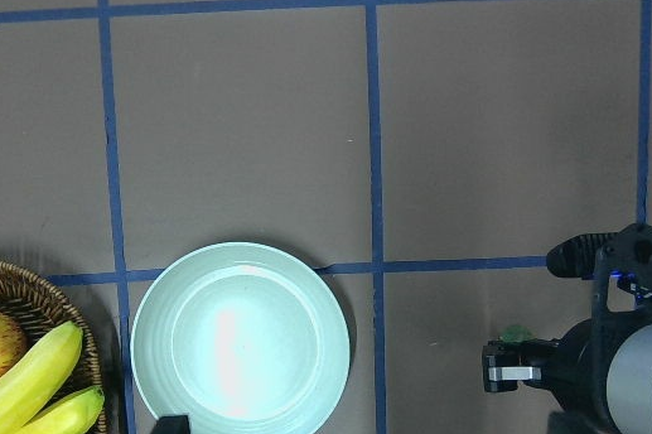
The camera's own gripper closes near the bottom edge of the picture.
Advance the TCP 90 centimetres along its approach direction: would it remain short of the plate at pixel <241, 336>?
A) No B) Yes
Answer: A
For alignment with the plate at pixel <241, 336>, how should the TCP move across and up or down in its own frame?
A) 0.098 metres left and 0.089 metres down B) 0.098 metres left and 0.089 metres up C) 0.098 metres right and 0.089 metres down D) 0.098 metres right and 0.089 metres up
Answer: A
